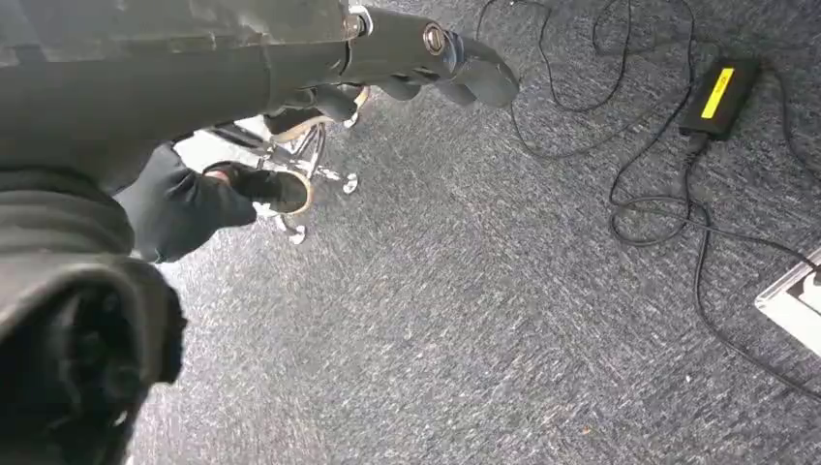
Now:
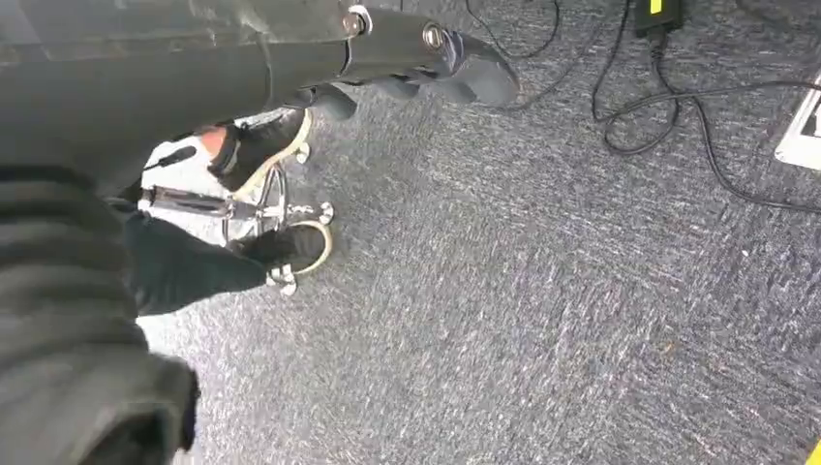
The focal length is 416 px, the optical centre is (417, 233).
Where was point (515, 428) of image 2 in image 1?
[435, 441]
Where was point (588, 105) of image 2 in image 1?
[610, 180]
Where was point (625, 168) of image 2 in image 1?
[619, 255]
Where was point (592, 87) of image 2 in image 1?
[622, 165]
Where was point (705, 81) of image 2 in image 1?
[724, 203]
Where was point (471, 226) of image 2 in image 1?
[466, 249]
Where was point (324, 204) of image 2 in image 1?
[351, 175]
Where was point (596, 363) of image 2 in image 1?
[522, 417]
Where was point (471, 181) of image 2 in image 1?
[481, 208]
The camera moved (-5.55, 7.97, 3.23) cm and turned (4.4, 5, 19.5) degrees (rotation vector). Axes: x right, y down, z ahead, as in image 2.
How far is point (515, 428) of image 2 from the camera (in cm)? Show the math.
In image 1: (435, 441)
Lens distortion: small
Without the rotation = (435, 441) rotated by (-4.4, -5, -19.5) degrees = (476, 468)
Parallax in y = 468 − 428 = 40 px
Pixels from centre = 468 − 233 = 235 px
Depth = (focal length × move down − pixels from centre × move ahead) ÷ parallax = (416 × 7.97 − 235 × 3.23) ÷ 40 = (3315.52 − 759.05) ÷ 40 = 2556.47 ÷ 40 = 63.9 cm
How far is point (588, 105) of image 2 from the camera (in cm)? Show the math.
In image 1: (610, 180)
Lens distortion: small
Without the rotation = (610, 180) rotated by (-4.4, -5, -19.5) degrees = (544, 160)
Parallax in y = 160 − 105 = 55 px
Pixels from centre = 160 − 233 = -73 px
Depth = (focal length × move down − pixels from centre × move ahead) ÷ parallax = (416 × 7.97 − (-73) × 3.23) ÷ 55 = (3315.52 − (-235.79)) ÷ 55 = 3551.31 ÷ 55 = 64.6 cm
